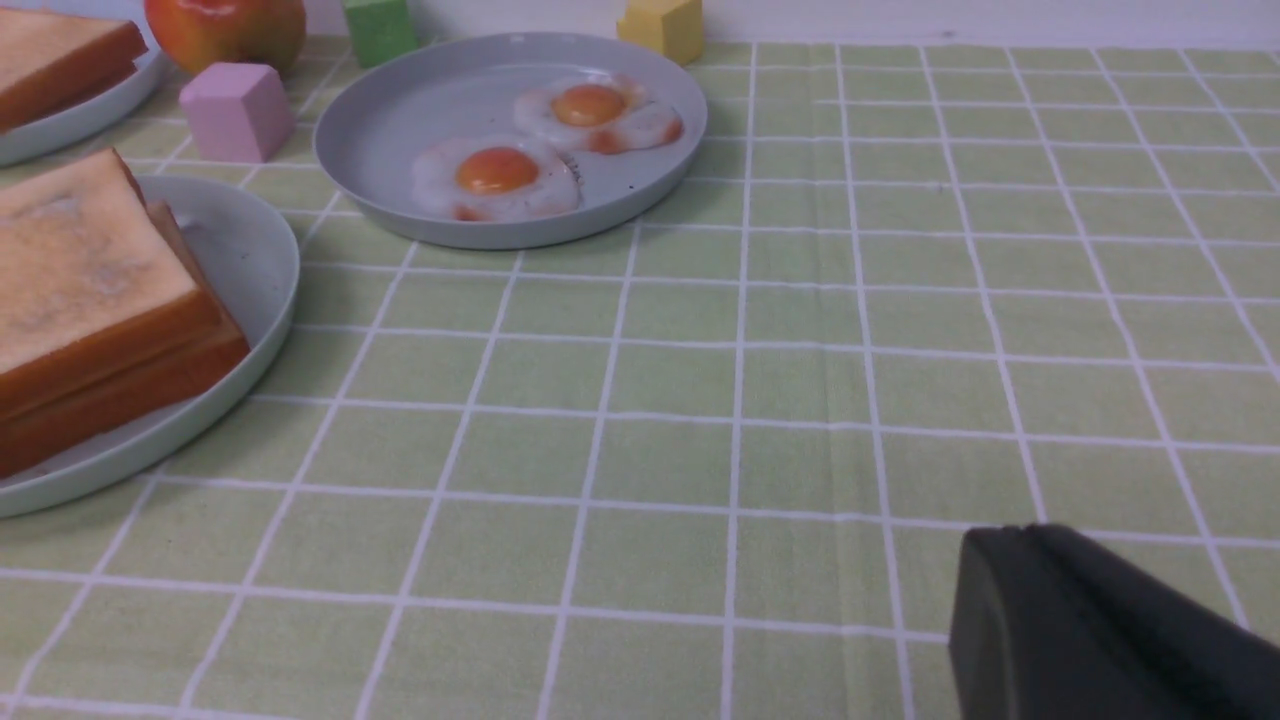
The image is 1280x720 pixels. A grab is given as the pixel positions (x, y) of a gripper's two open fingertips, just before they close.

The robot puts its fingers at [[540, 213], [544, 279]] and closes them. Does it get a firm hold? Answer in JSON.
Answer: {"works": true}

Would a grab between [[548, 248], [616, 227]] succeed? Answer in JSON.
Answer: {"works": false, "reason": "too_narrow"}

